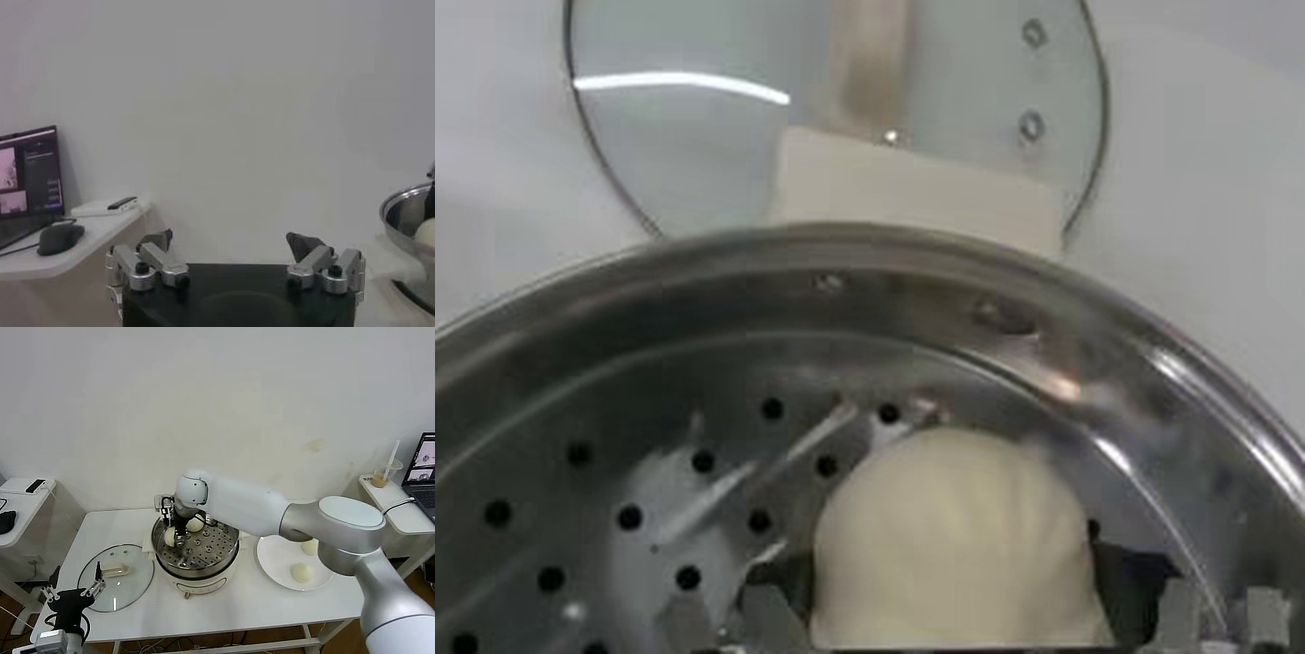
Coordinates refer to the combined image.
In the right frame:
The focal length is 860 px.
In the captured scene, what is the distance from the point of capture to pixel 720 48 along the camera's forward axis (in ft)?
1.469

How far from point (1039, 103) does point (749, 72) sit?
15.7cm

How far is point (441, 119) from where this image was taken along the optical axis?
1.344 feet

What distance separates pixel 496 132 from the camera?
0.413m

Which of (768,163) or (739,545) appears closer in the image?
(739,545)

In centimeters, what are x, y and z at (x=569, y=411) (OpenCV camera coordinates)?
(-8.0, 2.3, 23.3)

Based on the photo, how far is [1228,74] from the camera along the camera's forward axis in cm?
51.1

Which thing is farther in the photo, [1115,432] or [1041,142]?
[1041,142]

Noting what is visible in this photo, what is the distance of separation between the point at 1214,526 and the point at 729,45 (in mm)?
333

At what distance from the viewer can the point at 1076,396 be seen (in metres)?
0.233

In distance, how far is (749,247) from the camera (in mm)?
214

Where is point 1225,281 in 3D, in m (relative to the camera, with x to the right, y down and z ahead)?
(0.199, -0.025, 0.473)

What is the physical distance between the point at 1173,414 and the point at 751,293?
11.3 centimetres

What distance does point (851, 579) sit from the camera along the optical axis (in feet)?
0.705

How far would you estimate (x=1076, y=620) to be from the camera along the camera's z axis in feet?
0.688

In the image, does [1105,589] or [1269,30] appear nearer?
[1105,589]

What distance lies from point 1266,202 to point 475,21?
430 millimetres
